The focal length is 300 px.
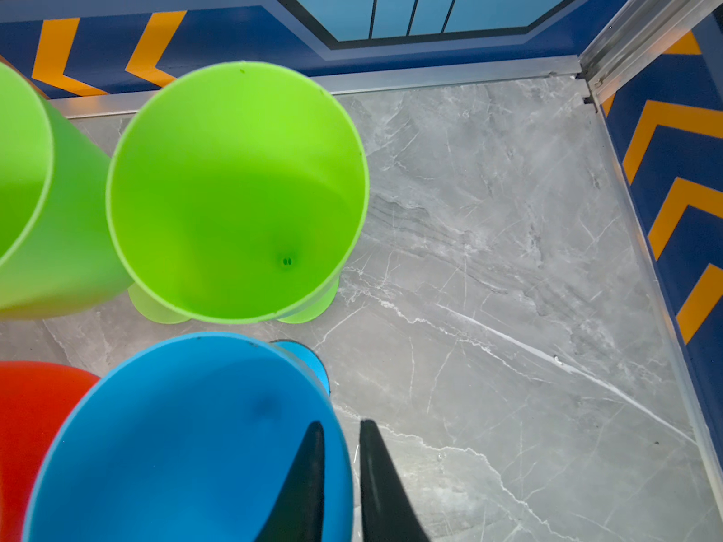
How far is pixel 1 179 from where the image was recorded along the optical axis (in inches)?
4.97

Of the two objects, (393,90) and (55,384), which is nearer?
(55,384)

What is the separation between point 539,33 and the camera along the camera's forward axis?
0.32 m

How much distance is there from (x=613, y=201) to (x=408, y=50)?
24.3 centimetres

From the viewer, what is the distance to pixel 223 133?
12.0 cm

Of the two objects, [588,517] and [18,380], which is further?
[588,517]

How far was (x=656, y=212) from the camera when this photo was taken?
343mm

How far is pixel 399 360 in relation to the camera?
0.25 metres

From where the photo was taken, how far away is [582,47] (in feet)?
1.15

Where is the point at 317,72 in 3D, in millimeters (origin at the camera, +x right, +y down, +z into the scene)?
(-47, -196, 312)

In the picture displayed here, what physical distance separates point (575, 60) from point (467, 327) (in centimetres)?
32.1

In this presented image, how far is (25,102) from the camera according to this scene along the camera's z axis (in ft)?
0.33

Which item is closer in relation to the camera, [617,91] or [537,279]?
[537,279]

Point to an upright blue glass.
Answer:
[180, 446]

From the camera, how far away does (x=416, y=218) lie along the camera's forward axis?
0.28m

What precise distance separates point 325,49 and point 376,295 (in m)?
0.23

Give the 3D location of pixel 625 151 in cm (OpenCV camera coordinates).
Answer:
(29.7, -12.7, 36.2)

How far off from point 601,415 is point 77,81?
0.54 m
